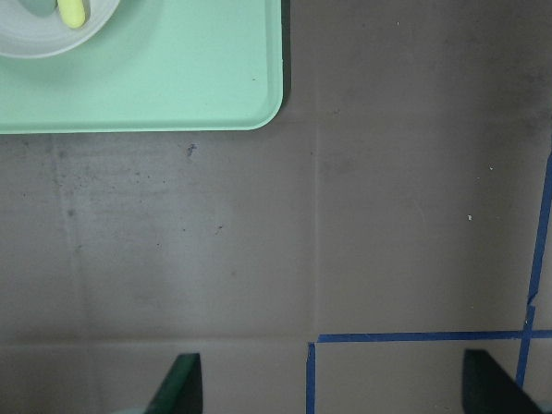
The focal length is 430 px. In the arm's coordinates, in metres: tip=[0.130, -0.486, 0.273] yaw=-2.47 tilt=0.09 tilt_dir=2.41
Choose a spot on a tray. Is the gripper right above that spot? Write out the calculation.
Tray: pixel (186, 58)
Where the gripper would land: (307, 213)
Error right in the picture: about -0.107 m
Error up in the picture: about 0.148 m
Picture right, in the arm's axes = (cos(yaw), sin(yaw)) = (cos(-2.47), sin(-2.47)) = (-0.783, -0.622)
Picture up, in the arm's axes = (-sin(yaw), cos(yaw)) = (0.622, -0.783)
Move = error right * picture right + error up * picture up = -0.107 * (-0.783, -0.622) + 0.148 * (0.622, -0.783) = (0.176, -0.049) m
Target = tip + move = (0.130, -0.486) + (0.176, -0.049) = (0.306, -0.535) m
Length of the move = sqrt(0.176^2 + (-0.049)^2) = 0.183 m
Lined up (within 0.02 m)? 0.183 >= 0.02, so no
